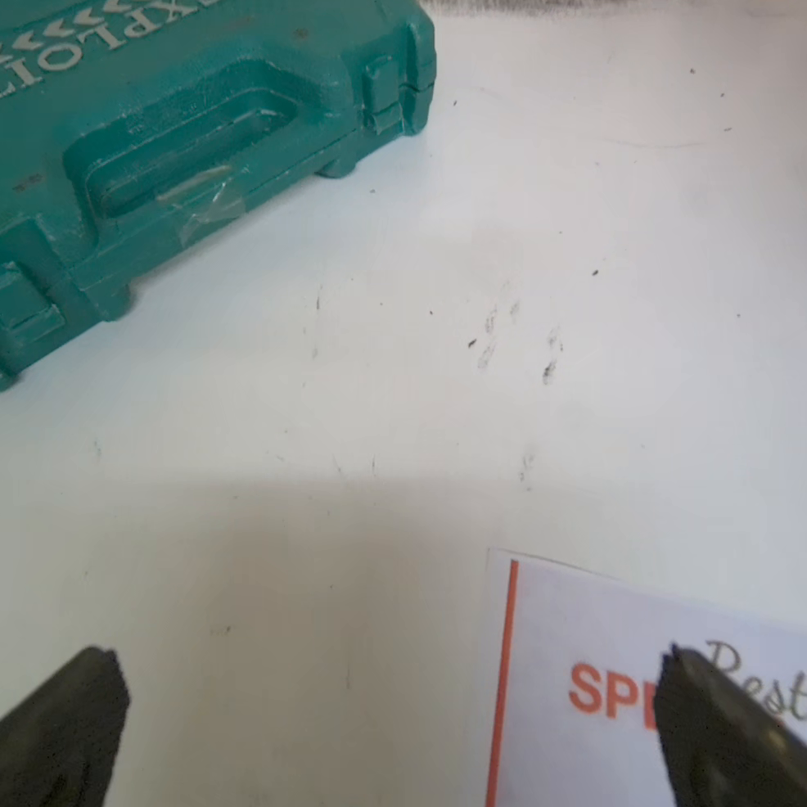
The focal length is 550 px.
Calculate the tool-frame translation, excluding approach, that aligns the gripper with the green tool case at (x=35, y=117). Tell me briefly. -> The gripper should go 13.2 centimeters left and 7.4 centimeters up.
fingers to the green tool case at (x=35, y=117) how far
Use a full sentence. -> The Euclidean distance from the gripper fingertips to the green tool case at (x=35, y=117) is 21.9 centimeters.
